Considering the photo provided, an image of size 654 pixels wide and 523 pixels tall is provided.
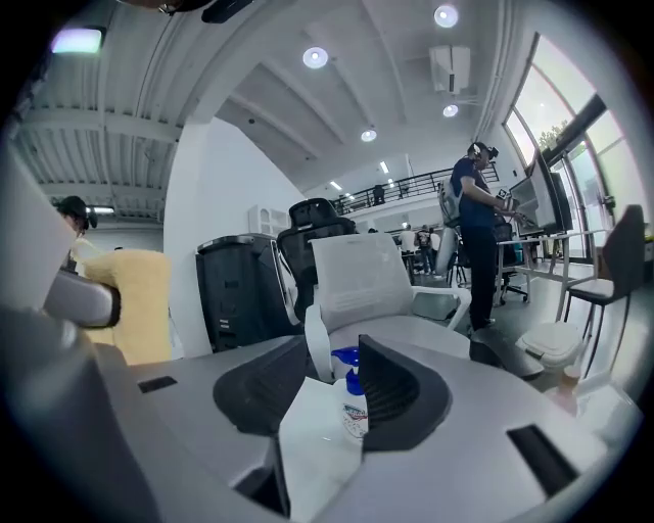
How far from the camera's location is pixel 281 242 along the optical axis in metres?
0.98

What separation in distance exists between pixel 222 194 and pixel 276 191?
1241 millimetres

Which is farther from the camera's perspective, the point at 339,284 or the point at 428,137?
the point at 428,137

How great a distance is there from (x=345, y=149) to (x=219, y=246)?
256.31 inches

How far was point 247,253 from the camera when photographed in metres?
0.99

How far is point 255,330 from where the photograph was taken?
3.064 feet

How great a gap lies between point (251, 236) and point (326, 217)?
1.860 ft

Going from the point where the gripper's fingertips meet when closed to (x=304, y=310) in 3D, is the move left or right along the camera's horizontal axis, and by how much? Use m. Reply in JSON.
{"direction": "left", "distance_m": 0.153}

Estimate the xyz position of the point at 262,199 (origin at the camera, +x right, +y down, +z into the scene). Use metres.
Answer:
(-1.230, -1.166, 2.661)

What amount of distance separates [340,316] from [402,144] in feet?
21.85

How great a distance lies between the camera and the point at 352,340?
565 millimetres

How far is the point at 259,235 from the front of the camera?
3.640 feet

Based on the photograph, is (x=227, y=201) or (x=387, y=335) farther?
(x=227, y=201)

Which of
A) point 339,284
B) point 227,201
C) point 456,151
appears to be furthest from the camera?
point 456,151

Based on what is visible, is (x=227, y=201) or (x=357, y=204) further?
(x=357, y=204)

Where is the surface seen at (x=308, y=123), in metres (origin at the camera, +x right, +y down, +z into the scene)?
(-0.699, -4.939, 4.391)

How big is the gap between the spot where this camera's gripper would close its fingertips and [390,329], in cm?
60.5

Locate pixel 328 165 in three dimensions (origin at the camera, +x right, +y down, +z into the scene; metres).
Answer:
(0.032, -4.048, 5.921)

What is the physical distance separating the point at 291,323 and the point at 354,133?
21.887ft

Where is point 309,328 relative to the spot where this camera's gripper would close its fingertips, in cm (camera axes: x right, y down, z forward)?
(-4.2, 12.2, 27.9)

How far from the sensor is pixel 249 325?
36.45 inches

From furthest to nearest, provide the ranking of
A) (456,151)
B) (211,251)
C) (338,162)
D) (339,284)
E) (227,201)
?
(338,162), (456,151), (227,201), (211,251), (339,284)

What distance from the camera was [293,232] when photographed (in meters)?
0.91

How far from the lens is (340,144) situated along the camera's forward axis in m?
5.44

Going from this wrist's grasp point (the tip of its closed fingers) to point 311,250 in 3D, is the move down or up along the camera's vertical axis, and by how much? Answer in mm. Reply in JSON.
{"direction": "up", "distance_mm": 117}

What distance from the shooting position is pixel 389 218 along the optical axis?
560.6cm

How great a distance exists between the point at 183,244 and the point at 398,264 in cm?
149.7
